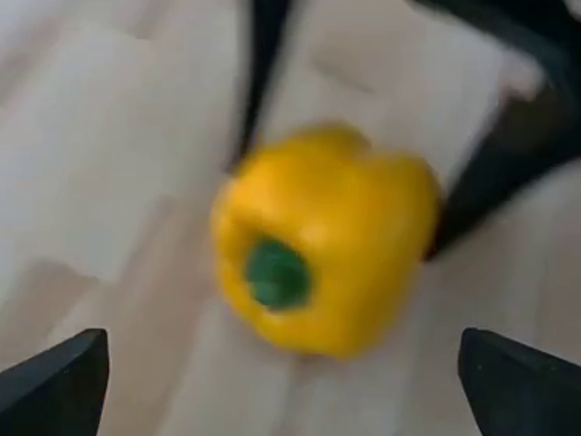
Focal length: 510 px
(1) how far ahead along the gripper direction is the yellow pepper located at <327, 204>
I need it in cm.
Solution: Something like 7.8 cm.
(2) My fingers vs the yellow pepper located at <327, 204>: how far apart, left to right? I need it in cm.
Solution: 2.0 cm to the right, approximately.
